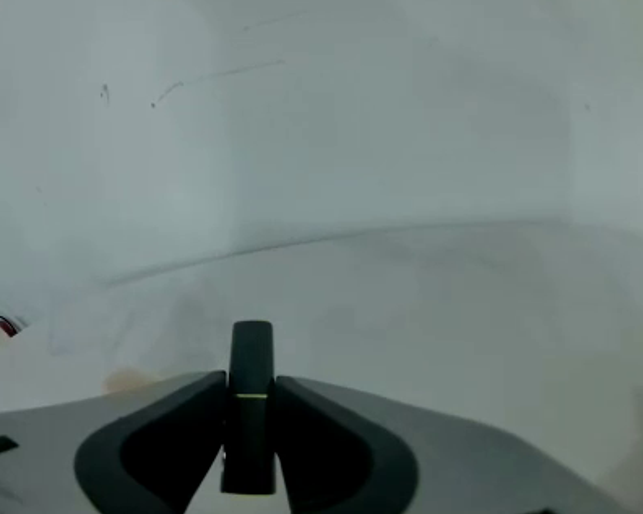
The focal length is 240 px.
Let me know the depth of the white oval table seen at (x=470, y=308). No need to be exact.
roughly 17 cm

Out of pixel (x=54, y=263) and pixel (x=120, y=291), which is closer in?
pixel (x=120, y=291)

Say how far pixel (x=54, y=263) is from the white oval table seen at (x=470, y=308). No need to be exact.
roughly 66 cm

How far is pixel (x=388, y=292) away from pixel (x=229, y=102)? No need to be exact.
roughly 21 cm

